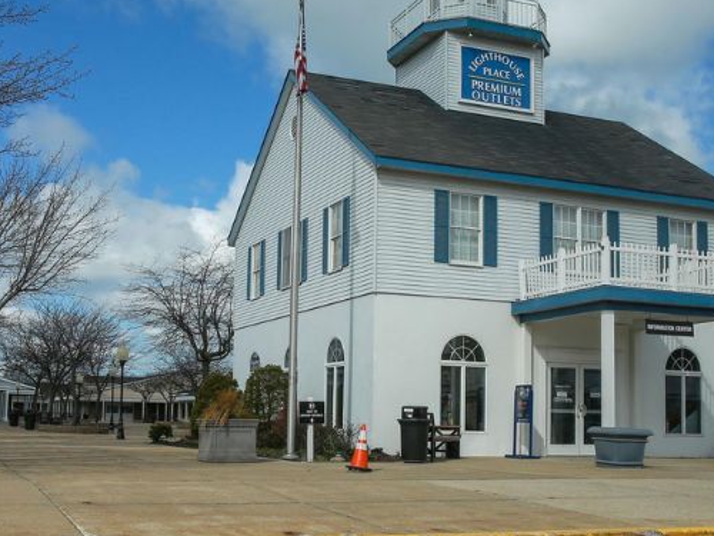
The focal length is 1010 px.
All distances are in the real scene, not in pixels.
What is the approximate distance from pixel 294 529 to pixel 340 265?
14119 mm

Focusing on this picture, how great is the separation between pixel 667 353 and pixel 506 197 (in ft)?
18.3

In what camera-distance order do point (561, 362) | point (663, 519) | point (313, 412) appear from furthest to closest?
point (561, 362) > point (313, 412) > point (663, 519)

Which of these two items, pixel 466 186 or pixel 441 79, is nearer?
pixel 466 186

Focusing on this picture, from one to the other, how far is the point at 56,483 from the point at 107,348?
42.3m

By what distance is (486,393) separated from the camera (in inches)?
880

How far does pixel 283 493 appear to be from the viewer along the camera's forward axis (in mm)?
12788

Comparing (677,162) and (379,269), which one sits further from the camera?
(677,162)

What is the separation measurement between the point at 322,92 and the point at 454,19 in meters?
4.09

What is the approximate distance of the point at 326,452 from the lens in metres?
20.7

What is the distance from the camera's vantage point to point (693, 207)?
25.5 m

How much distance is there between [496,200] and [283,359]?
24.2 ft

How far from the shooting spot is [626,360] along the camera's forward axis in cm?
2398

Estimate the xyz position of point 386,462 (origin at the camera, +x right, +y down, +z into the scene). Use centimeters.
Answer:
(58, 385, 2002)

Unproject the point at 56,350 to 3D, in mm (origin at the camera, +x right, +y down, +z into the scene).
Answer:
(-14910, 4108, 49881)

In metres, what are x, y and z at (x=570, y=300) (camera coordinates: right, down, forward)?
(4.39, 0.68, 20.86)

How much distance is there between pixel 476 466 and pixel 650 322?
4.63 metres

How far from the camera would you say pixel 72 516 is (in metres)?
9.99

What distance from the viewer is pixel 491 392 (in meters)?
22.4

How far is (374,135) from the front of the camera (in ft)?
75.0

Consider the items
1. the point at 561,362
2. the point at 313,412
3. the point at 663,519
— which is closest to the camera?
the point at 663,519

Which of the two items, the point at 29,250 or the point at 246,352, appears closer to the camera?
the point at 29,250

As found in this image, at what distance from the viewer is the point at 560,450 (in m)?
23.1
